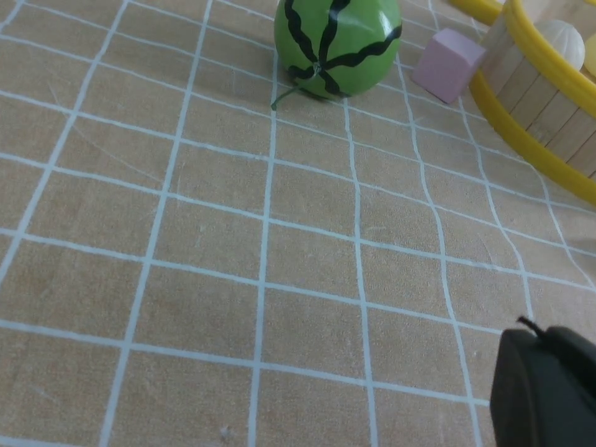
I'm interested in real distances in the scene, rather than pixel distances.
- spatial distance point column 207, row 215 to point column 557, row 162: 26 centimetres
- camera-to-point column 215, row 430 distance: 18 centimetres
- distance camera to point column 552, row 263: 32 centimetres
- d_depth(point column 516, row 254, point column 148, row 150): 5 centimetres
- lens-to-point column 392, row 138 distance: 35 centimetres
- depth to point column 557, row 162: 38 centimetres
